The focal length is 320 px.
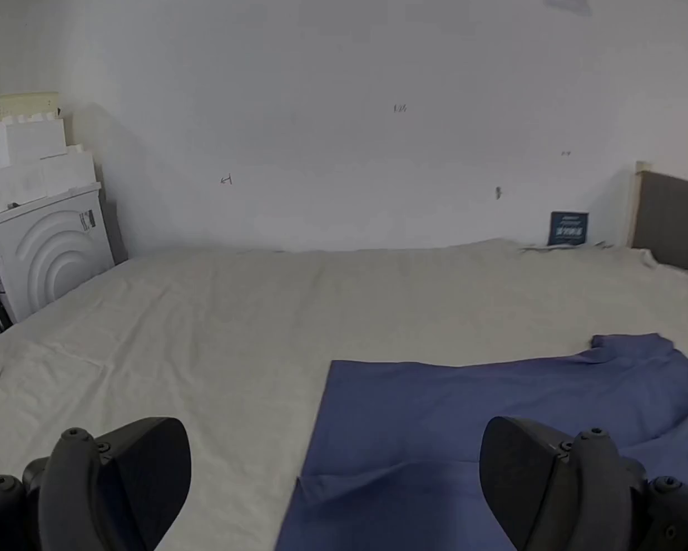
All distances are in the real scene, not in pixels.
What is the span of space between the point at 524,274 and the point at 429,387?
1.690ft

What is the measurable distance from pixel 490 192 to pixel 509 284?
43.8cm

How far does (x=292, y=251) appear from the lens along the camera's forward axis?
3.798 ft

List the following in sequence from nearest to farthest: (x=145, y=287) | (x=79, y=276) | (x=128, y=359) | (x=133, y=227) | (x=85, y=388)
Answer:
(x=85, y=388) → (x=128, y=359) → (x=145, y=287) → (x=79, y=276) → (x=133, y=227)

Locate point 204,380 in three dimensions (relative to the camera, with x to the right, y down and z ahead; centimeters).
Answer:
(-22.0, 16.8, 45.0)

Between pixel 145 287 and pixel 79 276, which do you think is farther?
pixel 79 276

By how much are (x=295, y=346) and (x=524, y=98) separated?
1.054 m

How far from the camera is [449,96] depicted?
35.05 inches

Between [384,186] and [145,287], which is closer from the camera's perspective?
[145,287]

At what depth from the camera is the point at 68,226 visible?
2.926 ft

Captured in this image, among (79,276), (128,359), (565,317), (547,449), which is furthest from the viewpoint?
(79,276)

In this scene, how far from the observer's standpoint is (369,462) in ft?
1.043

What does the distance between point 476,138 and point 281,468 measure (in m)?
1.053

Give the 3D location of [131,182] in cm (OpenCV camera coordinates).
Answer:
(-93.5, -40.8, 114.5)

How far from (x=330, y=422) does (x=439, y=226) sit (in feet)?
2.798

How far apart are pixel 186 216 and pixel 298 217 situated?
48.4cm

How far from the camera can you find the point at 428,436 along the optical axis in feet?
1.125

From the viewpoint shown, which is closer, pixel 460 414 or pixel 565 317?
pixel 460 414

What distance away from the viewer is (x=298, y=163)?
104.4 centimetres

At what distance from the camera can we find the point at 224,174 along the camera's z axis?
1089mm

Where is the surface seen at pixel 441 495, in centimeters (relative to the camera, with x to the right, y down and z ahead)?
(10.3, 22.9, 26.8)

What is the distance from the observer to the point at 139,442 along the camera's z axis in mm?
64

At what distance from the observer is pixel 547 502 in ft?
0.176
